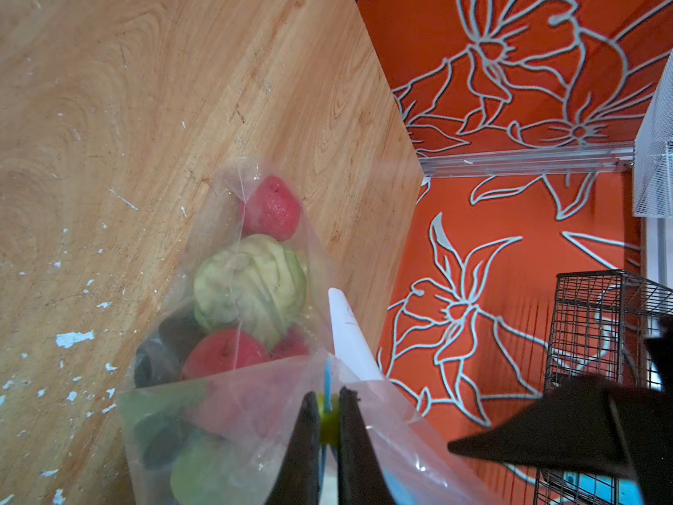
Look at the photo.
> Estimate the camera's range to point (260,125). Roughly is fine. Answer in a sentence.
Point (260,125) has a depth from the camera of 293 millimetres.
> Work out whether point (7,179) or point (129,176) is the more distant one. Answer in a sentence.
Between point (7,179) and point (129,176), the one lying at greater depth is point (129,176).
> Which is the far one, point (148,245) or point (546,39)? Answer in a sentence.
Of the pair point (148,245) and point (546,39), the one farther out is point (546,39).
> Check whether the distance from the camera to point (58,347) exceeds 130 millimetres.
yep
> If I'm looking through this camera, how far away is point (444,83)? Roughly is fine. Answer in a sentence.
Seen from the camera, point (444,83) lies at a depth of 530 millimetres.
